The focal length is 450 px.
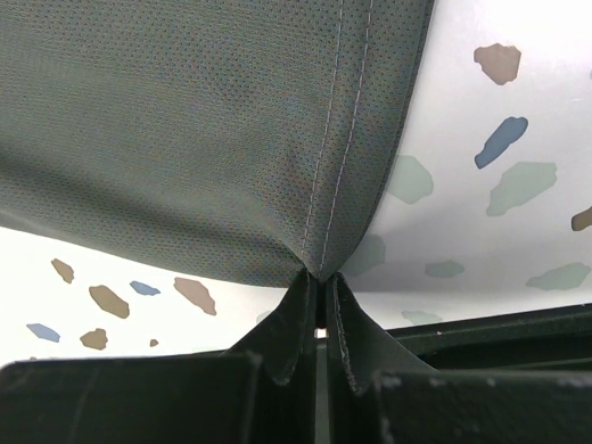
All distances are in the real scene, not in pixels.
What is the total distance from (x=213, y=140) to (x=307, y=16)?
4.3 centimetres

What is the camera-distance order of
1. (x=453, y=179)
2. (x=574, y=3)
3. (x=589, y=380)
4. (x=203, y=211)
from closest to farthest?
(x=589, y=380), (x=574, y=3), (x=453, y=179), (x=203, y=211)

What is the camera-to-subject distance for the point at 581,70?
96 millimetres

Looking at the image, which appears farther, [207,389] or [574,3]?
[574,3]

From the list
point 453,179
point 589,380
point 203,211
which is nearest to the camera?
point 589,380

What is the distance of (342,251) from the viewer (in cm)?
13.7

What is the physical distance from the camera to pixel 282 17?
107 millimetres

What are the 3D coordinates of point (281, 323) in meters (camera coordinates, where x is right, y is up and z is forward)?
(-0.003, -0.022, 0.098)

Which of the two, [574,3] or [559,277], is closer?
[574,3]

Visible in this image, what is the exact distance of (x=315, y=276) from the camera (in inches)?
5.50

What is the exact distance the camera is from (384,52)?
103mm

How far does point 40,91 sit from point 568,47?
139mm

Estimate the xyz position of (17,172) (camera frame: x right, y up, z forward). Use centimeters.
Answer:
(-8.9, 1.6, 14.8)

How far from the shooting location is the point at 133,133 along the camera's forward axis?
0.440 ft

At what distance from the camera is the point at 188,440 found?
30 mm

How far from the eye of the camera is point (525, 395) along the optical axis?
0.031 m

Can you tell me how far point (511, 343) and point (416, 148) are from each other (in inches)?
3.13

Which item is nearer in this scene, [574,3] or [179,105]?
[574,3]

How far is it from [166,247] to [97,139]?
0.040 metres

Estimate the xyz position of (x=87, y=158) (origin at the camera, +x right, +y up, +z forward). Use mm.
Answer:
(-64, 19, 142)

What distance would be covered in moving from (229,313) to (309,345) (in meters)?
0.089

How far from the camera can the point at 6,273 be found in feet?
0.621

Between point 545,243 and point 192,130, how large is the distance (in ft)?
0.346
